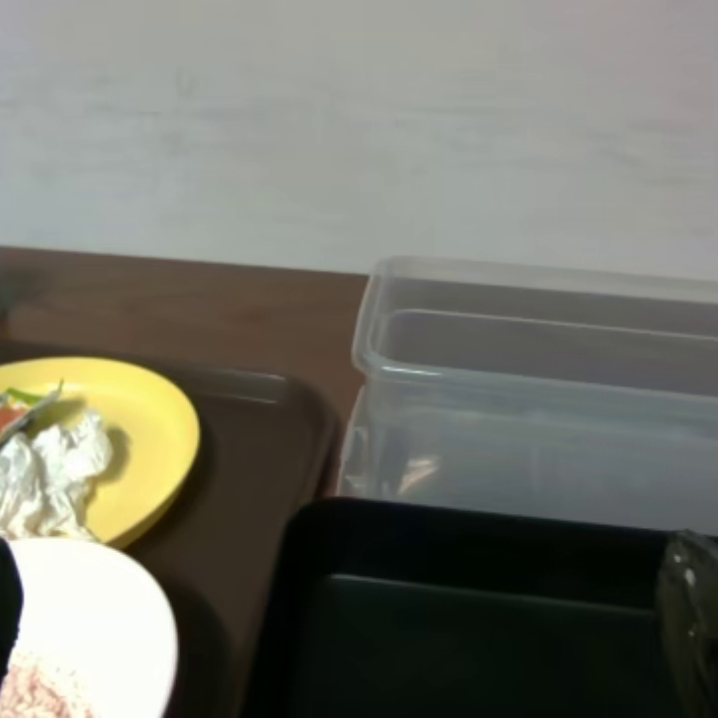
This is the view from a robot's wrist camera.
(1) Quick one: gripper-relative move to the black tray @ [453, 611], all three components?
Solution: To touch the black tray @ [453, 611], the robot must shift its gripper 56 mm right, 150 mm down and 142 mm forward.
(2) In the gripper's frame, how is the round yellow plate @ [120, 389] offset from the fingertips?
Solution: In the end effector's own frame, reaching the round yellow plate @ [120, 389] takes a move of 131 mm left, 118 mm down and 290 mm forward.
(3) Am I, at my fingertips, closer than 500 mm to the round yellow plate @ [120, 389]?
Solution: Yes.
